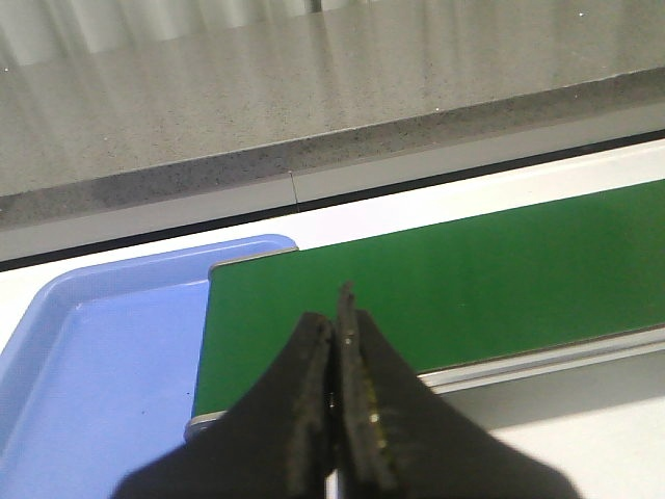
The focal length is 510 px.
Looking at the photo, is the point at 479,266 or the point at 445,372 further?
the point at 479,266

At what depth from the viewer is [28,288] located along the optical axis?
0.574m

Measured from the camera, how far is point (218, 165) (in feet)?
1.880

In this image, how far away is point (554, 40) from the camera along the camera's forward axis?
0.713 m

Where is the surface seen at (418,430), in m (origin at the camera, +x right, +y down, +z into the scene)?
(0.011, 0.027, 0.067)

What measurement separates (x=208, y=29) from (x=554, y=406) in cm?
104.5

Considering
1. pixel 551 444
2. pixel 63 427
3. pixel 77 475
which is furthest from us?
pixel 63 427

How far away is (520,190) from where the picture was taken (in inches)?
23.14

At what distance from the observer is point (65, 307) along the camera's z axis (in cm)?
52.0

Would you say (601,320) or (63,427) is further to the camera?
(63,427)

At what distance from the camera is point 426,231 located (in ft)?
1.420

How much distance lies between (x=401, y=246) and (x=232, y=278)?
143 millimetres

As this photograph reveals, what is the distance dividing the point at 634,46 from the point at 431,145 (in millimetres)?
296

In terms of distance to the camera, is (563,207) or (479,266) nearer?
(479,266)

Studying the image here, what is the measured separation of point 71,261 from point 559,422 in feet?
1.765

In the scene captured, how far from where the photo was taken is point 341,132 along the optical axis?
569 millimetres

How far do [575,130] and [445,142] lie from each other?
0.160 m

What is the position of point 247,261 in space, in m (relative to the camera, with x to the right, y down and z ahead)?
(-0.074, 0.030, 0.438)

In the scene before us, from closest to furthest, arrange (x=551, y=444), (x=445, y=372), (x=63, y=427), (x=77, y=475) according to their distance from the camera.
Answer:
(x=445, y=372) < (x=551, y=444) < (x=77, y=475) < (x=63, y=427)

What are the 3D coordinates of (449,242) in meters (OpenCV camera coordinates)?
(0.095, 0.013, 0.416)

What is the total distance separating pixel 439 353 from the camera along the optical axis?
0.325 metres

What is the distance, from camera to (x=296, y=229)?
1.945ft

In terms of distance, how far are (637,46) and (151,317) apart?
65.2cm
